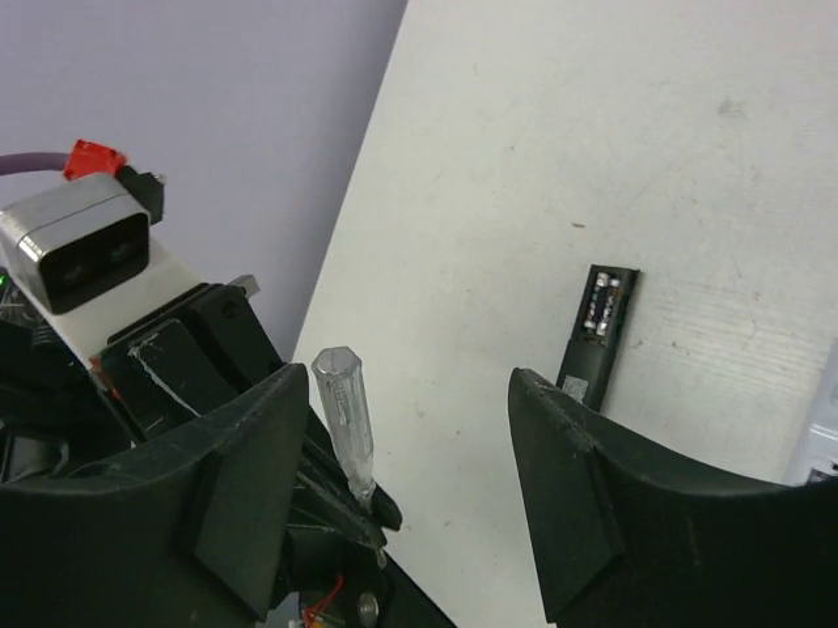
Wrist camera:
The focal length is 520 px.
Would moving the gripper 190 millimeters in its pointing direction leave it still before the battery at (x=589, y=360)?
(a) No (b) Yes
(a)
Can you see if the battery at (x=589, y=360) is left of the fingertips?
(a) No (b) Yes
(a)
